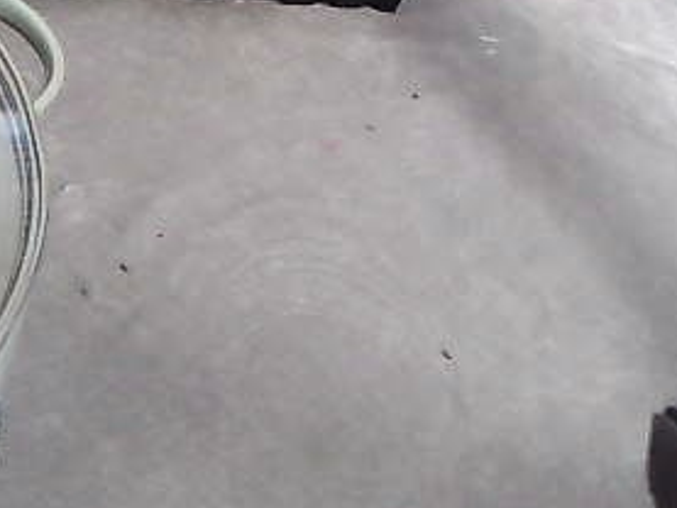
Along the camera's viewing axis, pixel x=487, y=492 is 51.9 centimetres out.
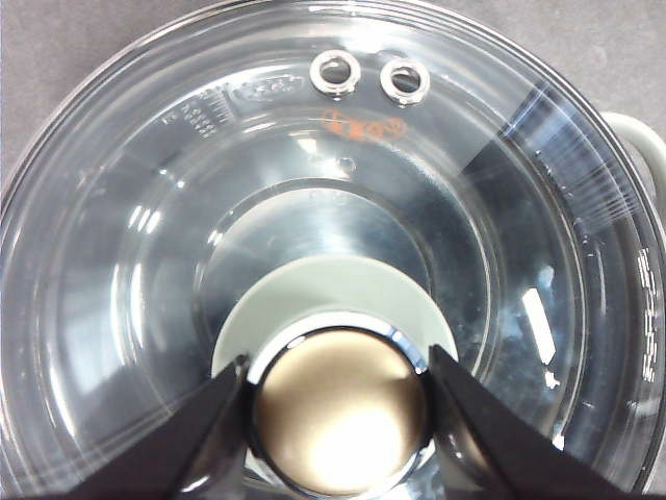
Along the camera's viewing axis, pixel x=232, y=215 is 25.4 centimetres out.
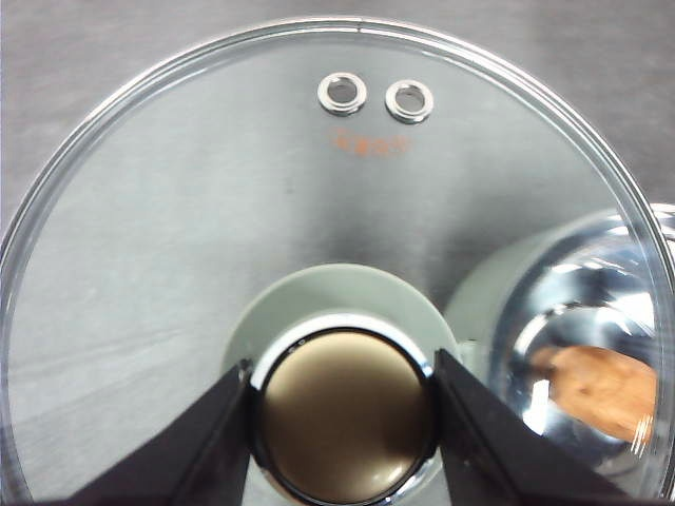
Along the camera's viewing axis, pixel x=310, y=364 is 10.8 centimetres out.
